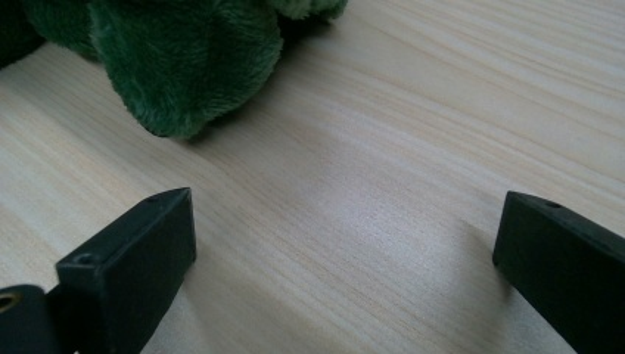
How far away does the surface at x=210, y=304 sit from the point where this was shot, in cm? around 9.1 centimetres
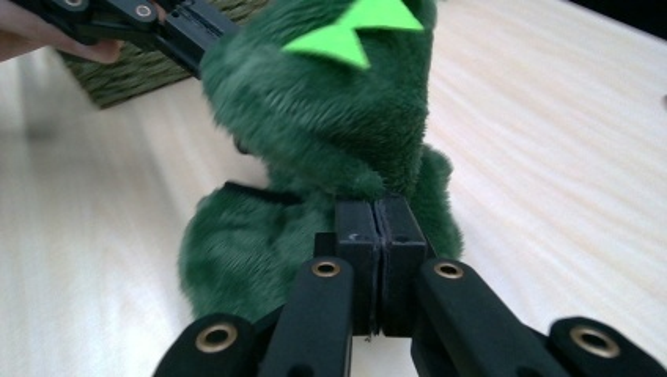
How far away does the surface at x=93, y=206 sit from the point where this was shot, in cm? around 23.9 centimetres
